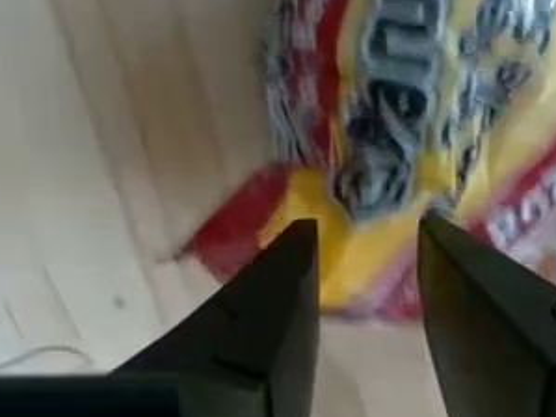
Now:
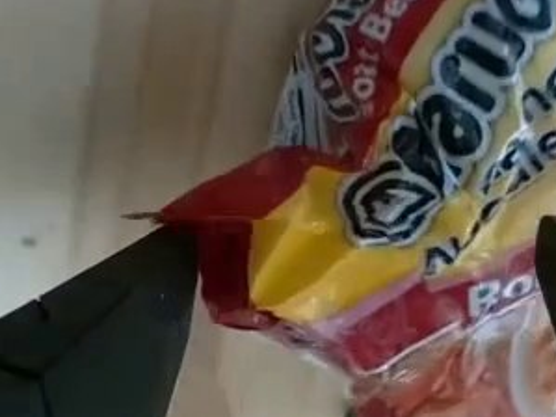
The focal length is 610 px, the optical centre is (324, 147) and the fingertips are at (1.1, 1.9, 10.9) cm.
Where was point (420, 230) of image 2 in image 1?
[407, 197]
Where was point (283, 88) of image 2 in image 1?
[266, 93]
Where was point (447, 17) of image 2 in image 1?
[360, 4]
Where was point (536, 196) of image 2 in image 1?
[513, 122]
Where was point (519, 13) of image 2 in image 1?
out of view
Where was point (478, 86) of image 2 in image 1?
[410, 54]
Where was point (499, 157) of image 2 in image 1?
[452, 110]
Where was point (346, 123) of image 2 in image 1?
[312, 127]
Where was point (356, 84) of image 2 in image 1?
[303, 97]
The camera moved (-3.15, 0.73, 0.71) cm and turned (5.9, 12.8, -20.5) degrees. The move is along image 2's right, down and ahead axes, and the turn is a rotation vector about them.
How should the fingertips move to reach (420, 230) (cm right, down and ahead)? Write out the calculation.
In image 1: (407, 197)
Lens distortion: small
Without the rotation = (407, 197) rotated by (-5.9, -12.8, 20.5) degrees = (239, 262)
Parallax in x = 239 - 420 = -181 px
Pixels from centre = 239 - 324 = -85 px
Depth = (focal length · move right - pixels from centre · move ahead) / parallax = (610 · (-3.15) - (-85) · 0.71) / (-181) = (-1921.5 - (-60.35)) / (-181) = -1861.15 / (-181) = 10.3 cm
Right of the camera = (x - centre x) · depth / focal length = (420 - 324) · 10.3 / 610 = 1.6 cm
Down from the camera = (y - centre y) · depth / focal length = (230 - 147) · 10.3 / 610 = 1.4 cm
Offset = (right, down, depth) - fingertips = (1.6, 1.4, 10.3) - (1.1, 1.9, 10.9) = (0.5, -0.5, -0.6) cm
Would the fingertips close on that exact spot? yes
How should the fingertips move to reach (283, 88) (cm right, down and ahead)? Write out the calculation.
In image 1: (266, 93)
Lens distortion: small
Without the rotation = (266, 93) rotated by (-5.9, -12.8, 20.5) degrees = (139, 111)
Parallax in x = 139 - 283 = -144 px
Pixels from centre = 139 - 324 = -185 px
Depth = (focal length · move right - pixels from centre · move ahead) / parallax = (610 · (-3.15) - (-185) · 0.71) / (-144) = (-1921.5 - (-131.35)) / (-144) = -1790.15 / (-144) = 12.4 cm
Right of the camera = (x - centre x) · depth / focal length = (283 - 324) · 12.4 / 610 = -0.8 cm
Down from the camera = (y - centre y) · depth / focal length = (88 - 147) · 12.4 / 610 = -1.2 cm
Offset = (right, down, depth) - fingertips = (-0.8, -1.2, 12.4) - (1.1, 1.9, 10.9) = (-1.9, -3.1, 1.5) cm
Would the fingertips close on that exact spot? no
